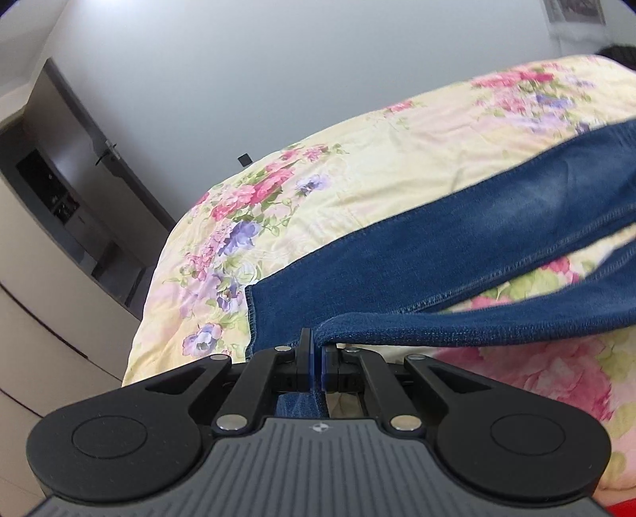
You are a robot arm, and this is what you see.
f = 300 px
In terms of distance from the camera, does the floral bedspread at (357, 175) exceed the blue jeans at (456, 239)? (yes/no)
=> Yes.
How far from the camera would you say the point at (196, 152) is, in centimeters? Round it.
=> 193 centimeters.
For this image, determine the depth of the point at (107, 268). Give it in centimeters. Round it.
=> 313 centimeters.
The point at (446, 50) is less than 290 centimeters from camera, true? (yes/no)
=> Yes.
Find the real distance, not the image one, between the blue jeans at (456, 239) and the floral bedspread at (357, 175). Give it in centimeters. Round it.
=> 28 centimeters.
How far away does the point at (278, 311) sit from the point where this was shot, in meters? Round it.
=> 0.45 meters.
